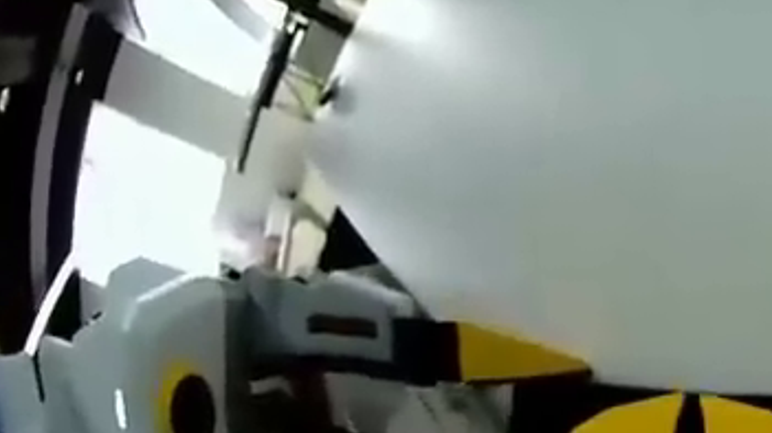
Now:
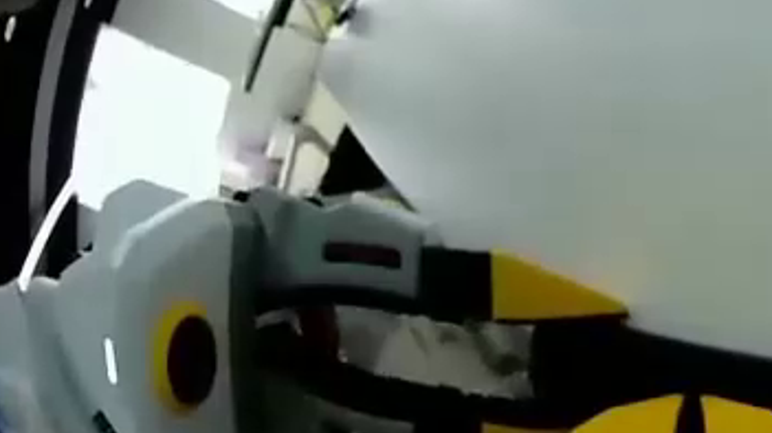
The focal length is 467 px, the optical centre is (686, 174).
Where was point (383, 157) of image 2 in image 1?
[373, 236]
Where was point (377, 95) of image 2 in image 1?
[364, 173]
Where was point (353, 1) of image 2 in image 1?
[335, 80]
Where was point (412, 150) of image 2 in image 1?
[401, 225]
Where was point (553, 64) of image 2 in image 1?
[527, 131]
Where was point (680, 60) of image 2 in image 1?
[647, 116]
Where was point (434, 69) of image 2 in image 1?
[416, 143]
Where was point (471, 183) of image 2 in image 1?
[459, 254]
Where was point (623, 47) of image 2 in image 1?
[592, 108]
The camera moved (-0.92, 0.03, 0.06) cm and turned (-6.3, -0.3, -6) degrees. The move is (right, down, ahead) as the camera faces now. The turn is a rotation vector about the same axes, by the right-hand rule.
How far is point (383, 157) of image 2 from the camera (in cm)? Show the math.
Match in image 1: (373, 236)
Lens distortion: too large to triangulate
Depth by eye ≈ 30.2 cm
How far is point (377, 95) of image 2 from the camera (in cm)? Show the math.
Match in image 1: (364, 173)
Lens distortion: too large to triangulate
Depth by eye ≈ 34.4 cm
